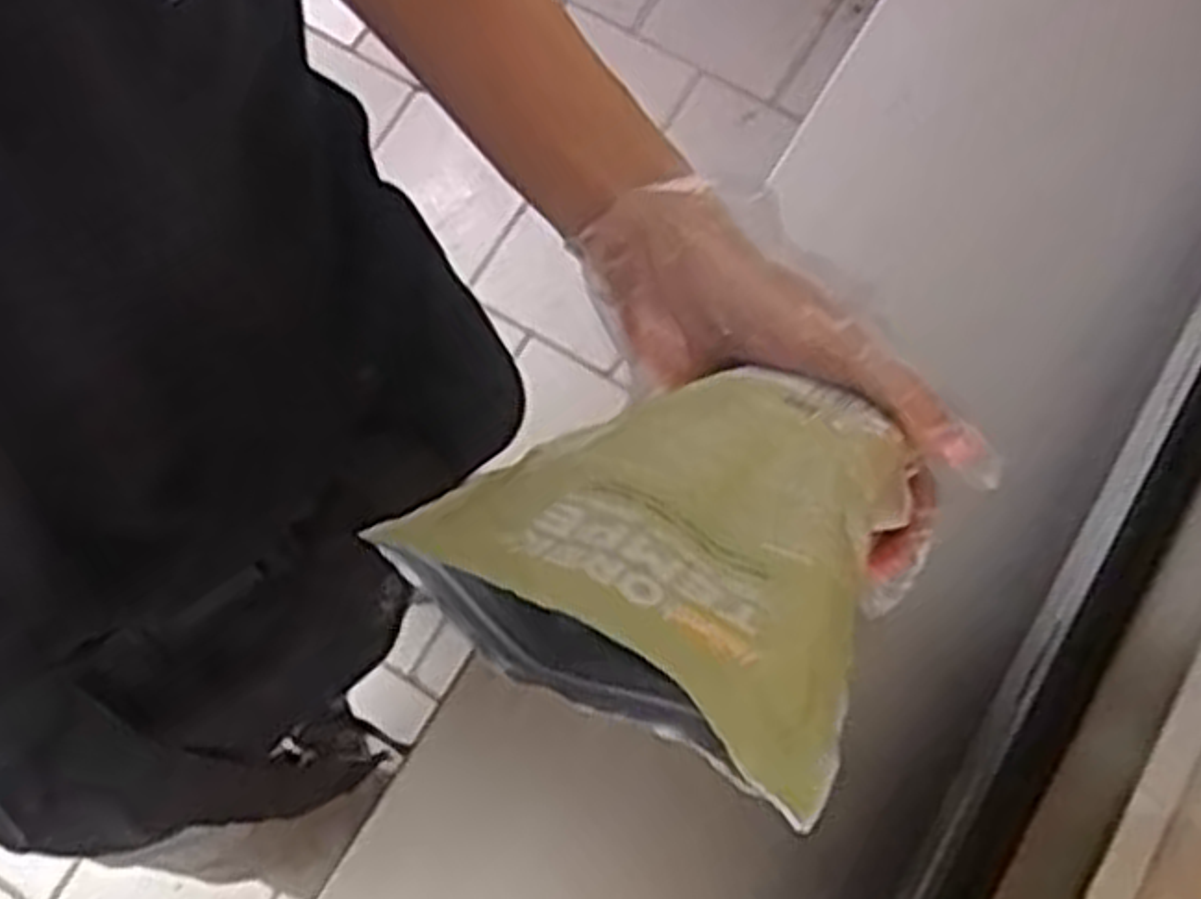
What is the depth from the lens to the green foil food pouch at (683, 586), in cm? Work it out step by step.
Opposite edges: (373, 534), (834, 789)
True size across the line of sight ~ 15.6 cm
Size in the image = sqrt((834 - 373)**2 + (789 - 534)**2) = 527 px
Focal length ~ 1320 px
Distance from the camera = focal length * true size / size in the image = 1320 * 15.6 / 527 = 39.1 cm
